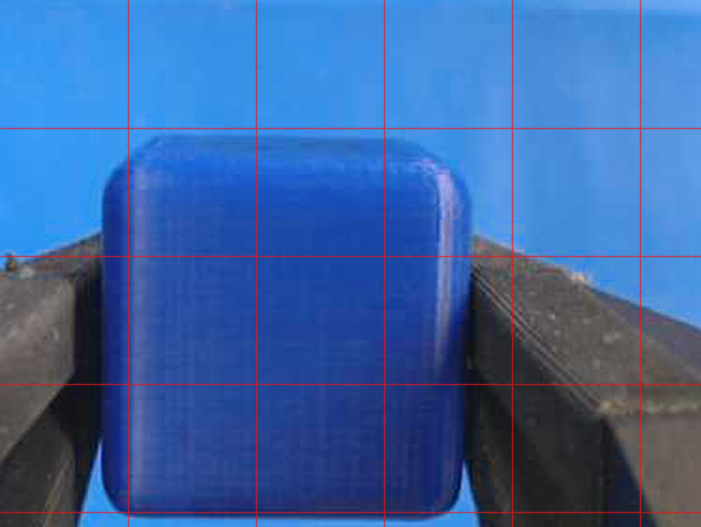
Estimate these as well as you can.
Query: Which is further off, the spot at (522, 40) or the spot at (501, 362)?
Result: The spot at (522, 40).
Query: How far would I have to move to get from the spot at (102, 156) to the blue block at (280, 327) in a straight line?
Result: About 238 millimeters.
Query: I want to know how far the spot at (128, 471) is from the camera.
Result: About 133 millimeters.
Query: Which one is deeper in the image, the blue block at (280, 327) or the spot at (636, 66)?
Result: The spot at (636, 66).
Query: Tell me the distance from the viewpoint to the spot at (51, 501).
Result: About 135 millimeters.
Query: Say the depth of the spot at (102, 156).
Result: About 358 millimeters.
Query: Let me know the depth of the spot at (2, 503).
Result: About 128 millimeters.
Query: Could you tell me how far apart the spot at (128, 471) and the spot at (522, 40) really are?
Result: About 271 millimeters.
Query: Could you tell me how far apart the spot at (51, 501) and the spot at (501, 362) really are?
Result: About 53 millimeters.
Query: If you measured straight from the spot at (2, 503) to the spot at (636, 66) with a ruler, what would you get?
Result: About 296 millimeters.
